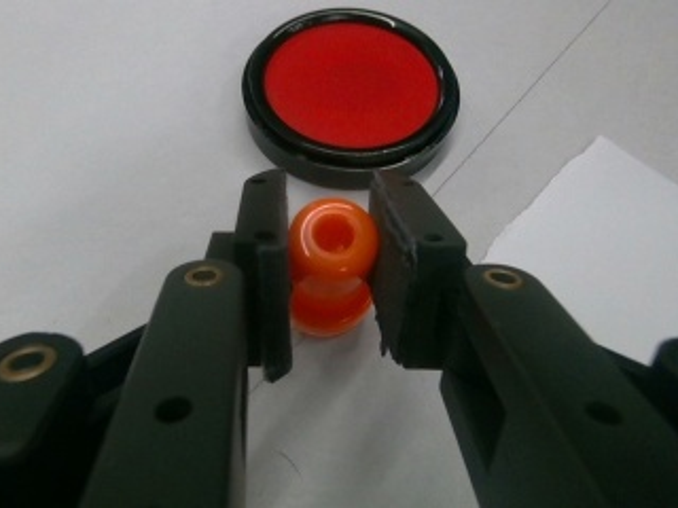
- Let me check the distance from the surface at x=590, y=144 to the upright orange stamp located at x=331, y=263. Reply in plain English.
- The estimated distance from the upright orange stamp located at x=331, y=263 to the surface at x=590, y=144 is 10.9 cm.
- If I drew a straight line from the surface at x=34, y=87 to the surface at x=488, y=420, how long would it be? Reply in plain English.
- The surface at x=488, y=420 lies at a distance from the surface at x=34, y=87 of about 16.7 cm.
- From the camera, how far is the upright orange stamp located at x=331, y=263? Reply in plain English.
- The upright orange stamp located at x=331, y=263 has a depth from the camera of 9.6 cm.
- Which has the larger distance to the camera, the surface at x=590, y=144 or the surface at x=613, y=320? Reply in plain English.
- When the surface at x=590, y=144 and the surface at x=613, y=320 are compared by camera distance, the farther is the surface at x=590, y=144.
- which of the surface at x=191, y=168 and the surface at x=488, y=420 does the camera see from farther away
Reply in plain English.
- Checking the surface at x=191, y=168 against the surface at x=488, y=420, the farther from the camera turns out to be the surface at x=191, y=168.
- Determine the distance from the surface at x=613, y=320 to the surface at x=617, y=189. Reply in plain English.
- The straight-line distance between the surface at x=613, y=320 and the surface at x=617, y=189 is 4.5 cm.
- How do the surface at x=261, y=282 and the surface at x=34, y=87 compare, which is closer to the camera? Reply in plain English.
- Comparing how far the surface at x=261, y=282 and the surface at x=34, y=87 are from the camera, the nearer is the surface at x=261, y=282.
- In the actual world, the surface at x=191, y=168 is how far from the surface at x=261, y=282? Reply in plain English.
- Going straight from the surface at x=191, y=168 to the surface at x=261, y=282 covers 7.2 cm.
